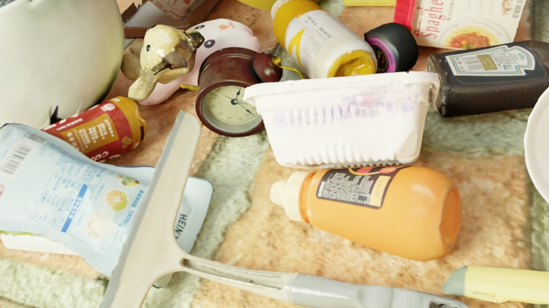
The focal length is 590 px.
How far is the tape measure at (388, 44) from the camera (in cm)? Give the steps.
Endpoints: (385, 23), (404, 71)
True size ~ 5.5 cm
Apparent size = sqrt((404 - 385)**2 + (71 - 23)**2) = 52 px
Distance from the camera = focal length * true size / apparent size = 590 * 5.5 / 52 = 62.4 cm
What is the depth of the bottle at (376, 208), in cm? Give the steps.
Endpoints: (273, 184), (457, 240)
True size ~ 14.8 cm
Apparent size = sqrt((457 - 273)**2 + (240 - 184)**2) = 192 px
Distance from the camera = focal length * true size / apparent size = 590 * 14.8 / 192 = 45.5 cm
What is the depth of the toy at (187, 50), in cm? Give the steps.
Endpoints: (127, 97), (254, 36)
True size ~ 16.9 cm
Apparent size = sqrt((254 - 127)**2 + (97 - 36)**2) = 141 px
Distance from the camera = focal length * true size / apparent size = 590 * 16.9 / 141 = 70.7 cm
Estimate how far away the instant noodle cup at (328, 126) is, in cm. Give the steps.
Endpoints: (242, 99), (439, 85)
True size ~ 15.7 cm
Apparent size = sqrt((439 - 242)**2 + (99 - 85)**2) = 197 px
Distance from the camera = focal length * true size / apparent size = 590 * 15.7 / 197 = 47.0 cm
